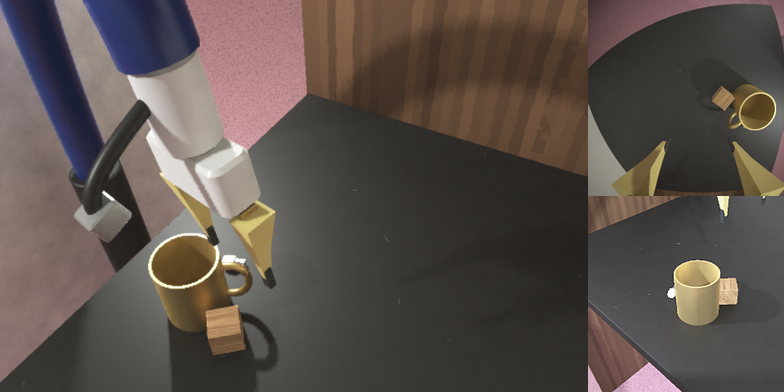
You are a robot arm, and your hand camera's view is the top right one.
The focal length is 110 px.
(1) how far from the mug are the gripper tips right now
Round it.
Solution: approx 22 cm
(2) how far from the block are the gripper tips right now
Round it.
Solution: approx 14 cm
